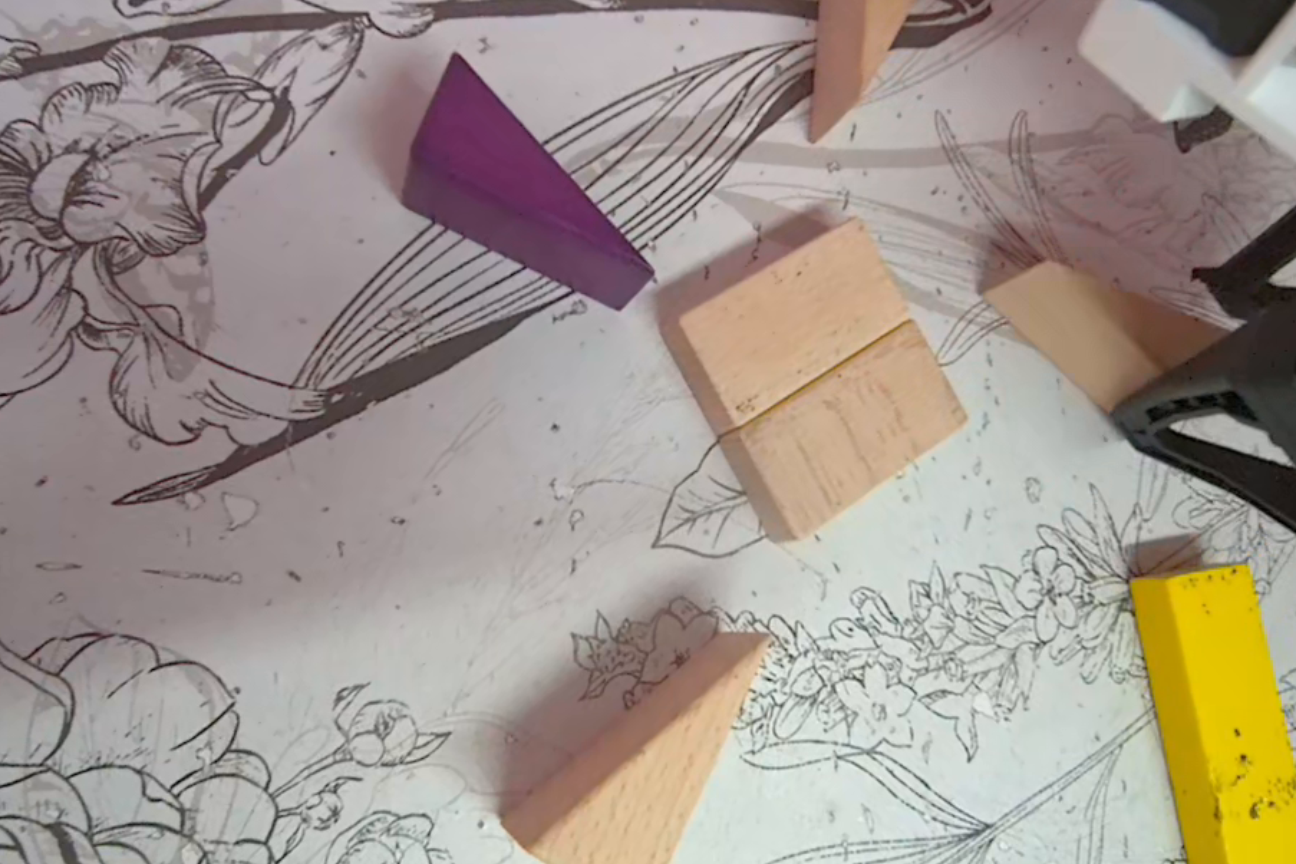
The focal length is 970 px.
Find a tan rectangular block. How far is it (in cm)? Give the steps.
Pixel: (883, 409)
Endpoints: (814, 382), (879, 485)
Span in pixels = sqrt((879 - 814)^2 + (485 - 382)^2) = 122 px
Physical span ≈ 2.9 cm
Distance = focal length * physical span / span in pixels = 970 * 2.9 / 122 = 23.1 cm
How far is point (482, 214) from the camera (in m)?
0.22
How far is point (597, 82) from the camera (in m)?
0.26
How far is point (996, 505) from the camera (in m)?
0.27
